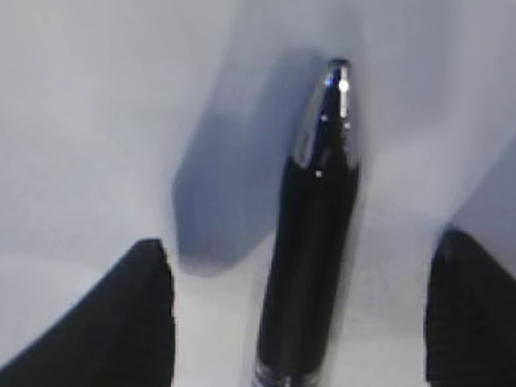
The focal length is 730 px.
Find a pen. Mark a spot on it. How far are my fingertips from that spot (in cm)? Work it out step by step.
Where the fingertips would meet: pixel (297, 257), depth ≈ 12.1 cm
Pen: pixel (320, 180), depth ≈ 10.7 cm
Forward = object depth - fingertip depth = 10.7 - 12.1 = -1.4 cm
Right of the fingertips ≈ 0.3 cm
Down from the fingertips ≈ -1.4 cm
Distance = sqrt(forward^2 + right^2 + down^2) = sqrt((-1.4)^2 + 0.3^2 + (-1.4)^2) = 2.0 cm
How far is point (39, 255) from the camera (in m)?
0.14
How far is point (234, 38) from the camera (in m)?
0.11
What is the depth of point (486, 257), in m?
0.11
